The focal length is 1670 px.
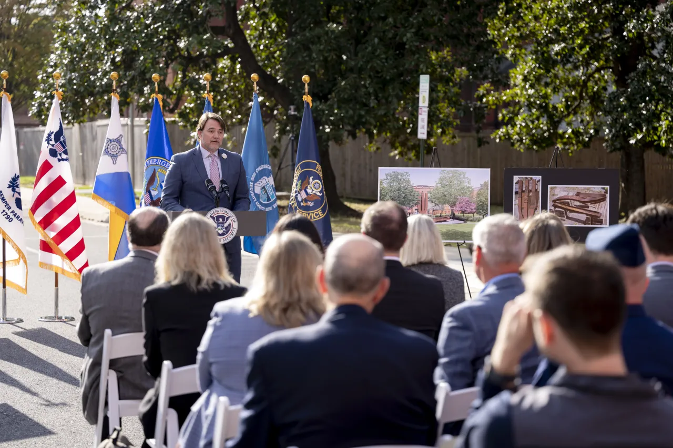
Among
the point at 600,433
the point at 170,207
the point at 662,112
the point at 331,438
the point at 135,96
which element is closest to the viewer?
the point at 600,433

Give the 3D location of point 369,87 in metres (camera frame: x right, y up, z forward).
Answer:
(0.67, 2.75, 33.75)

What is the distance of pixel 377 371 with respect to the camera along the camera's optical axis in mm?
5043

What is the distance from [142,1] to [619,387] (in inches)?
1464

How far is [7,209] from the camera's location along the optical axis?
56.7 ft

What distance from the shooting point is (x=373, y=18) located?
3558cm

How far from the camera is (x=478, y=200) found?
18.0 meters

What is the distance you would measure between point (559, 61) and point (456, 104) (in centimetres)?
245

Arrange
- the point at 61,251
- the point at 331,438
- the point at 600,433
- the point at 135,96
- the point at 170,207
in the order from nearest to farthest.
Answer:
the point at 600,433 → the point at 331,438 → the point at 170,207 → the point at 61,251 → the point at 135,96

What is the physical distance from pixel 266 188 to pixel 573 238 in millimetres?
4400

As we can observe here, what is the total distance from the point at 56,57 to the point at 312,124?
62.3 feet

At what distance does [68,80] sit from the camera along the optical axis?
36.4 meters

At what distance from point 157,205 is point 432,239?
10110 millimetres

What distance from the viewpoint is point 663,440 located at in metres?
3.56

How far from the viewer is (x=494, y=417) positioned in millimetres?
3634

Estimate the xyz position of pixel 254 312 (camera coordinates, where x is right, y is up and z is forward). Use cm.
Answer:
(-32, -34, 647)

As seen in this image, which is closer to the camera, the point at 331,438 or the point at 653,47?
the point at 331,438

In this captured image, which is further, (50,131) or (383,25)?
(383,25)

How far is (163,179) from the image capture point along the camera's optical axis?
64.6 feet

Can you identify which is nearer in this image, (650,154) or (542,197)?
(542,197)

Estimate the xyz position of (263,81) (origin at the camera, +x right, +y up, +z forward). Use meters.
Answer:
(-1.72, 3.38, 39.49)

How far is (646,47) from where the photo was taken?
113ft

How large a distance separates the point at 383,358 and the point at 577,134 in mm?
33161
